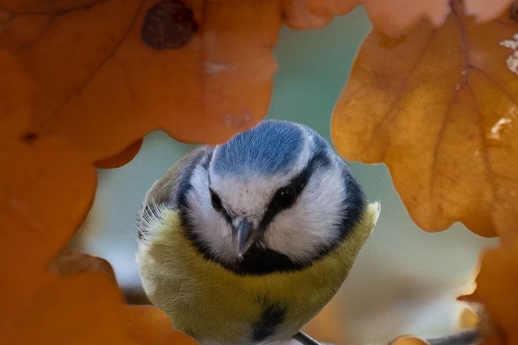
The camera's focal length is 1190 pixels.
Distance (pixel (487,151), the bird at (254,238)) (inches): 4.8
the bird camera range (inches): 10.4
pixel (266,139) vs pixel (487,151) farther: pixel (266,139)
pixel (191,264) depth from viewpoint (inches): 10.7
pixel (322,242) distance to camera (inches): 11.2
